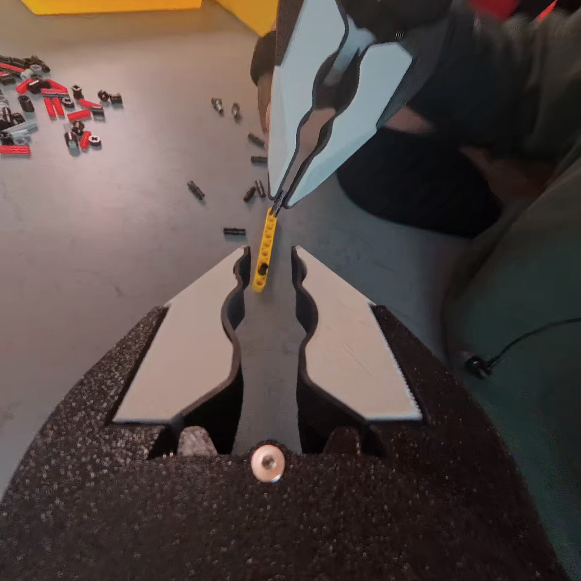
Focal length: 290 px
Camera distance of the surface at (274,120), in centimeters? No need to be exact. 15cm
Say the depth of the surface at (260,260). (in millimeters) 198mm
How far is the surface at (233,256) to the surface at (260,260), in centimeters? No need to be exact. 8cm
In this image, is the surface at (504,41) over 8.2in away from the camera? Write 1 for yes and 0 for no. 1
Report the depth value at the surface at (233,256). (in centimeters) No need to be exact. 12cm
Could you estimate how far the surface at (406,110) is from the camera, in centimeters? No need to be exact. 38cm
